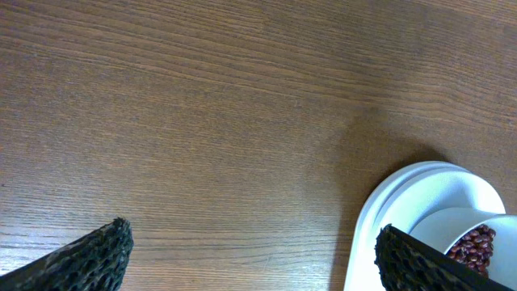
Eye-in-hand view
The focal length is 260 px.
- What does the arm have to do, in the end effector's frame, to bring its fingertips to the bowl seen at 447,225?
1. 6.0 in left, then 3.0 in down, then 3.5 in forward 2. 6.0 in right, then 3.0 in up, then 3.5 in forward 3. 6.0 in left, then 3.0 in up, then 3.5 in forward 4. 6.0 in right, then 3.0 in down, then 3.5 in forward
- 4. 6.0 in right, then 3.0 in down, then 3.5 in forward
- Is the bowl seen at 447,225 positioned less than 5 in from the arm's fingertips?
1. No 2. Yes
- 1. No
